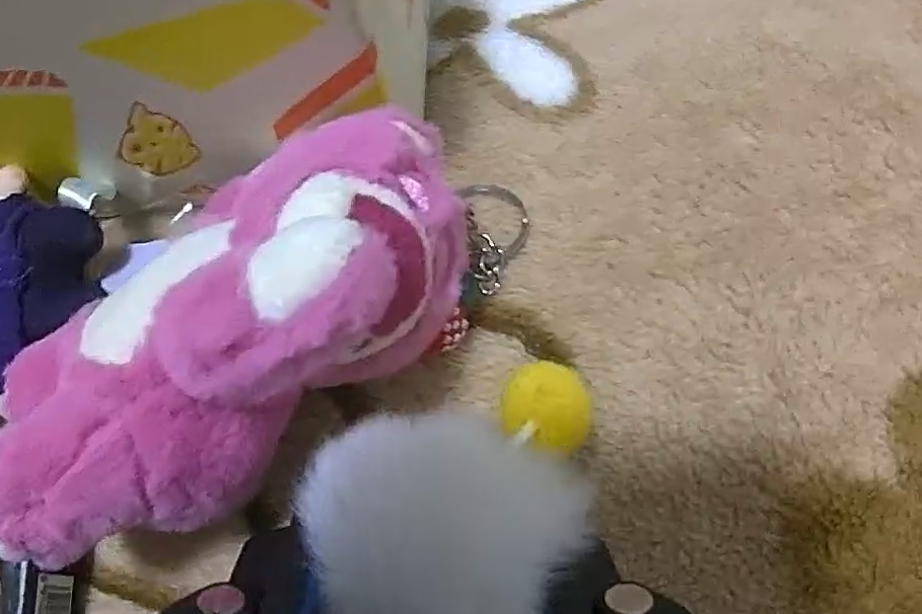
[INFO] distance from camera to the white fluffy plush at (447, 551): 8.7 cm
[INFO] width across the yellow ball at (547, 406): 1.7 cm
[INFO] straight-line distance the white fluffy plush at (447, 551) to the bear at (244, 340): 4.3 cm
